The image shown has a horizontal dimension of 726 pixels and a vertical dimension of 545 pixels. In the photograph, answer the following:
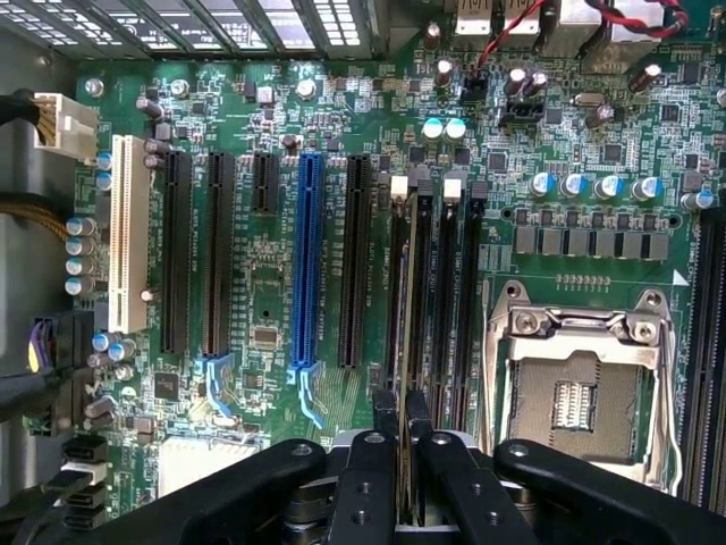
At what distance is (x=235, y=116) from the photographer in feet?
0.647

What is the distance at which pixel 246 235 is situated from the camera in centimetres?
20.0

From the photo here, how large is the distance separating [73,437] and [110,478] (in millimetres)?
27

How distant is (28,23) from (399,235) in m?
0.167

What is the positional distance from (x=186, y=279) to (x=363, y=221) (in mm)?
85

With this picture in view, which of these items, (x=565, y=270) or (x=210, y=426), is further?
(x=210, y=426)

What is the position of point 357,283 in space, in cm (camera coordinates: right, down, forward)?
(-0.2, 0.2, 18.6)

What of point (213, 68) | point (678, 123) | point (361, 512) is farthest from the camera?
point (213, 68)

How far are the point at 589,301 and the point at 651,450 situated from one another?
66mm

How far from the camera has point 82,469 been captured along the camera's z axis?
0.206 m

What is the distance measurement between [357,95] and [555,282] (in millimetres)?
114

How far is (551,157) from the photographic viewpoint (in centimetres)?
18.3

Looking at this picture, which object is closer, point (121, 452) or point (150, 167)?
point (150, 167)

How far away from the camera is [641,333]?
0.581ft

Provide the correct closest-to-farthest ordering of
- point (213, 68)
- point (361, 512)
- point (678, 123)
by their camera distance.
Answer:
point (361, 512) < point (678, 123) < point (213, 68)

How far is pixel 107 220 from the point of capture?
0.661 ft

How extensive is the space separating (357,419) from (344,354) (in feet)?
0.108

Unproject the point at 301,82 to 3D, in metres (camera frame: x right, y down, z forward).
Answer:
(-0.026, -0.084, 0.192)

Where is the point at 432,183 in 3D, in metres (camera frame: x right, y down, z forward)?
(0.027, -0.036, 0.172)

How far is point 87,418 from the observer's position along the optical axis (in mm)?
201

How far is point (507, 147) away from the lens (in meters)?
0.185

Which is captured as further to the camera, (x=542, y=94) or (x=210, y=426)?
(x=210, y=426)

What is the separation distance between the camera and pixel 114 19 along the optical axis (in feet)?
0.551
